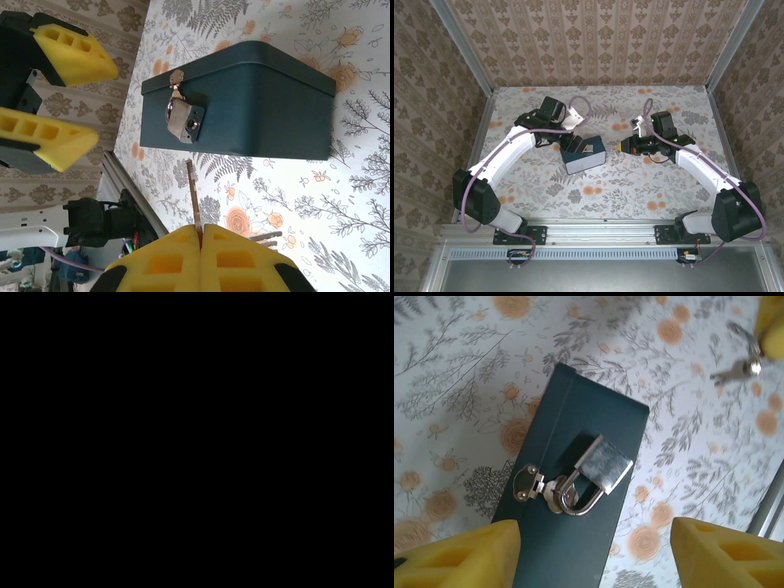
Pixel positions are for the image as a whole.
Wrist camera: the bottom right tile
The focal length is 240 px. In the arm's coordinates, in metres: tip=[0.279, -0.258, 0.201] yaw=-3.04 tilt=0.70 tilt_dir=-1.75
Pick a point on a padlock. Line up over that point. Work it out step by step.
Padlock: pixel (603, 469)
Where the gripper would land: (575, 516)
Error right in the picture: about 0.015 m
Error up in the picture: about 0.029 m
Picture right, in the arm's axes = (cos(yaw), sin(yaw)) = (cos(-3.04), sin(-3.04)) = (-0.995, -0.101)
Picture up, in the arm's axes = (-sin(yaw), cos(yaw)) = (0.101, -0.995)
Move = error right * picture right + error up * picture up = 0.015 * (-0.995, -0.101) + 0.029 * (0.101, -0.995) = (-0.012, -0.030) m
New position = tip + move = (0.279, -0.258) + (-0.012, -0.030) = (0.267, -0.288) m
Length of the move = sqrt((-0.012)^2 + (-0.030)^2) = 0.032 m
Lined up before the move (within 0.02 m)? 0.032 >= 0.02, so no
